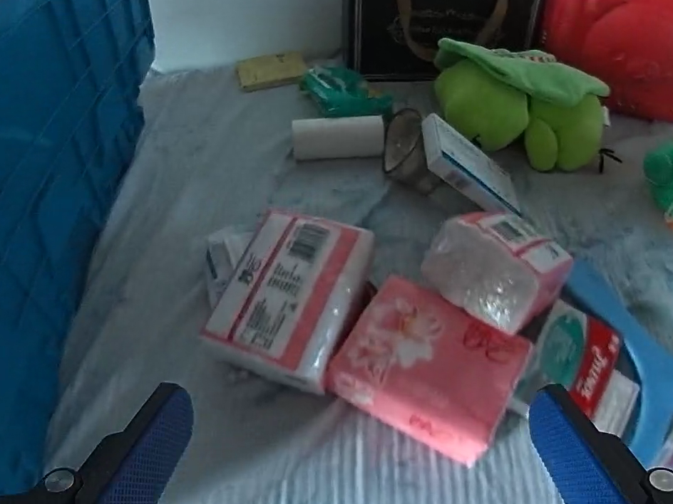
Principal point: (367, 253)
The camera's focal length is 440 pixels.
quick one: x, y, z of the white roll from the camera in cm? axes x right, y forward, z up.
(-4.9, 46.1, 13.5)
where is the green packet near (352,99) relative to the camera? answer as x, y, z in cm, using x right, y forward, z up.
(-1.1, 47.3, 18.4)
